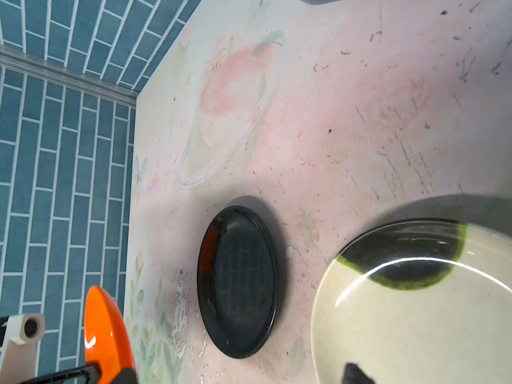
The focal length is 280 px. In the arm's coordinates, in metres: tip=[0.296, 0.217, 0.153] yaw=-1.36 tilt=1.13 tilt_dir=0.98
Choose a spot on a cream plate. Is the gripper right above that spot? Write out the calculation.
Cream plate: pixel (489, 343)
Spot straight below the gripper: (420, 338)
Offset right in the image ~ 0.033 m
Offset up in the image ~ 0.001 m
Image right, in the arm's axes = (cos(yaw), sin(yaw)) = (cos(-1.36), sin(-1.36)) = (0.209, -0.978)
Image up, in the arm's axes = (-sin(yaw), cos(yaw)) = (0.978, 0.209)
Move = offset right * image right + offset up * image up = 0.033 * (0.209, -0.978) + 0.001 * (0.978, 0.209) = (0.008, -0.032) m
Target = tip + move = (0.296, 0.217) + (0.008, -0.032) = (0.304, 0.185) m
Length of the move = sqrt(0.008**2 + (-0.032)**2) = 0.033 m
Lined up (within 0.02 m)? 0.033 >= 0.02, so no
